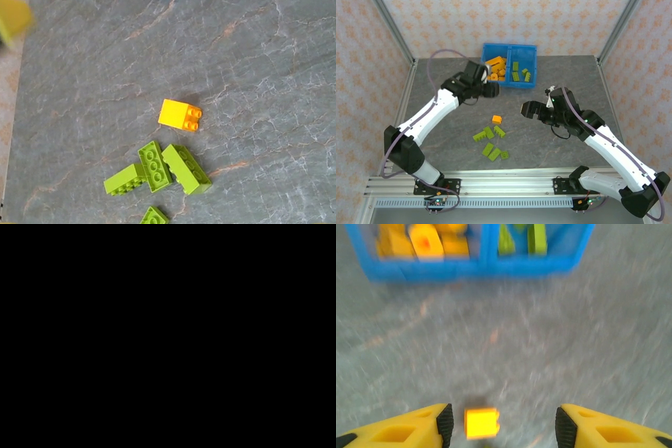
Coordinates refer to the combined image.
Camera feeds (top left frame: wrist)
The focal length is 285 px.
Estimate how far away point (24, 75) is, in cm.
67.3
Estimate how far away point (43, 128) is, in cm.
58.9
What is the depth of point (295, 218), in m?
0.284
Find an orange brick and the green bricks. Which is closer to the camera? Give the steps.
Orange brick: pixel (180, 115), depth ≈ 34.7 cm
Green bricks: pixel (156, 164), depth ≈ 38.4 cm
Comparison: 34.7 < 38.4
Closer to the camera: orange brick
